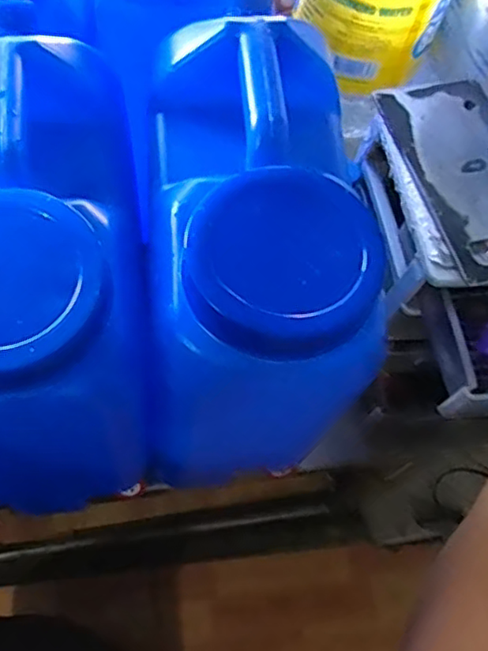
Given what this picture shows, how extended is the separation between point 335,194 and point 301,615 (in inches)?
45.00

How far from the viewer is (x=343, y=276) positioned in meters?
0.372

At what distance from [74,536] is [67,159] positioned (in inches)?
43.19

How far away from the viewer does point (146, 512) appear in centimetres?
134.9

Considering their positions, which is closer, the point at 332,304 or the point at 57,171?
the point at 332,304

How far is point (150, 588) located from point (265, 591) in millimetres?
245

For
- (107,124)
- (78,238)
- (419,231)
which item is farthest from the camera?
(419,231)

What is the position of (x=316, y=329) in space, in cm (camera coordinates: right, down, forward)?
(4.0, 0.2, 36.3)

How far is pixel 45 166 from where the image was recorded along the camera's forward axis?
429mm

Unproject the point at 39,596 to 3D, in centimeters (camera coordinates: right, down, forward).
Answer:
(-44.5, 58.9, 129.5)

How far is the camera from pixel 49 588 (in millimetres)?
1303

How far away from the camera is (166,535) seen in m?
1.343

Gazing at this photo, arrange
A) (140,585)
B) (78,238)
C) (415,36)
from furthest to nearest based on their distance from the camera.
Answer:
(140,585) > (415,36) > (78,238)

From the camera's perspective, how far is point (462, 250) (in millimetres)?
612

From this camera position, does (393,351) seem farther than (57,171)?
Yes

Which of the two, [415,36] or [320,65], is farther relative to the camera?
[415,36]

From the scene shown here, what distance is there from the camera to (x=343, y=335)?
37.2 cm

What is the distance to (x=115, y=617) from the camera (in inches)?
50.85

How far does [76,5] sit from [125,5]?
4.4 cm

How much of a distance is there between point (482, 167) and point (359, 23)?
0.285 metres

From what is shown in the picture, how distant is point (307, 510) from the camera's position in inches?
55.28

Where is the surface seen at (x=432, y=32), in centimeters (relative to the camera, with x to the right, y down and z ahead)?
(24.7, -39.1, 86.3)

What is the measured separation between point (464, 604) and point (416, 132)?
47.5 centimetres
